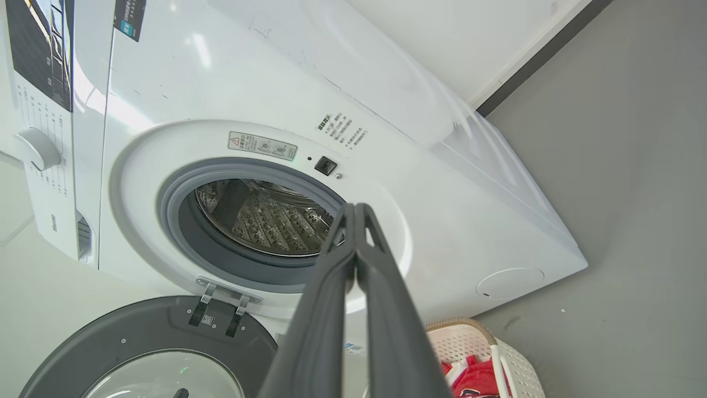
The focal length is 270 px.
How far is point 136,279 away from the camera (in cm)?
55.4

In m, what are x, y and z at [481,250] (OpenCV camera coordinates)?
(0.199, 0.084, 0.416)

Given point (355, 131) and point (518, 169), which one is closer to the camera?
point (355, 131)

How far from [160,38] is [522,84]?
3.012 ft

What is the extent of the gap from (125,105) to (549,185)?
29.68 inches

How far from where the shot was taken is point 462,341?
50.2cm

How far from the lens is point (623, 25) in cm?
58.9

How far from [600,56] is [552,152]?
26.0cm

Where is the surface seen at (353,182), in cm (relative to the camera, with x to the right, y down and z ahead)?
(0.2, -1.9, 36.2)

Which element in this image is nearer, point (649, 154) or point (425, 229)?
point (425, 229)

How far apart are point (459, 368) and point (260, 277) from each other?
443mm

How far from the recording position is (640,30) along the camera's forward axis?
54.8 centimetres

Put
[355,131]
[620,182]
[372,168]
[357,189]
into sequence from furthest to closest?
[620,182], [357,189], [372,168], [355,131]

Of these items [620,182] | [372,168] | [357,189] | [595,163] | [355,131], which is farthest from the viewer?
[595,163]

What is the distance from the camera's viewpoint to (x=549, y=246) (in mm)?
407

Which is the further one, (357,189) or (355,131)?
(357,189)

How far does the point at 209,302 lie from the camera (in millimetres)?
552

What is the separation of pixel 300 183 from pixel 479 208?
240 millimetres

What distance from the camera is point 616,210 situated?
1.506 ft

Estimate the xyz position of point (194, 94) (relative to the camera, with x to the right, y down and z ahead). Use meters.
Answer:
(-0.159, -0.103, 0.272)

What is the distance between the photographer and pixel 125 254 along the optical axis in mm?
493

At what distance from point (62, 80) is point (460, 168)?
464 mm

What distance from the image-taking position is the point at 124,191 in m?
0.399
